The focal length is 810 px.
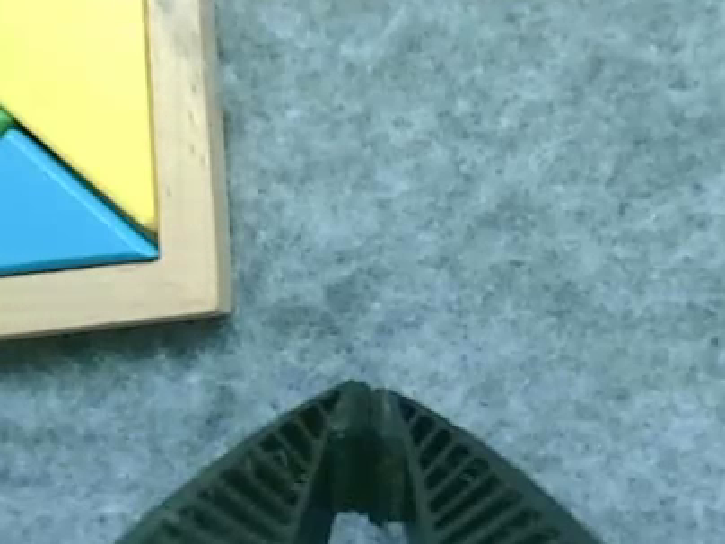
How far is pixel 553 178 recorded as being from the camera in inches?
5.20

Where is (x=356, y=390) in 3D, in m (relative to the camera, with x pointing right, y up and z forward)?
(-0.001, -0.018, 0.122)

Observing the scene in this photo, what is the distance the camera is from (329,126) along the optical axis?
0.455ft

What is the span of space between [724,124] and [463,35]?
4.6 centimetres

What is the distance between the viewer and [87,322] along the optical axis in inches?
5.30

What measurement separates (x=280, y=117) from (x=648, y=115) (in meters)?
0.06

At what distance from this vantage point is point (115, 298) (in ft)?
0.44

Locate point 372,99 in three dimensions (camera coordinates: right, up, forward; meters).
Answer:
(0.002, 0.029, 0.138)

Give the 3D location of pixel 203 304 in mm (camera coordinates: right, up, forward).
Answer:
(-26, -5, 134)

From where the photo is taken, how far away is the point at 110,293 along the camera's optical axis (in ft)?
0.44

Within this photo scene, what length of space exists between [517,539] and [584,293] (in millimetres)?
50

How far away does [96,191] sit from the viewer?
13.8 centimetres

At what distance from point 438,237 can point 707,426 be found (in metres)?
0.05

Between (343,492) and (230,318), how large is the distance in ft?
0.12

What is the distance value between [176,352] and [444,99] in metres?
0.06

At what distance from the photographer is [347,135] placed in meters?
0.14

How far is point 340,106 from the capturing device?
139mm

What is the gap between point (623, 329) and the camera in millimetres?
129
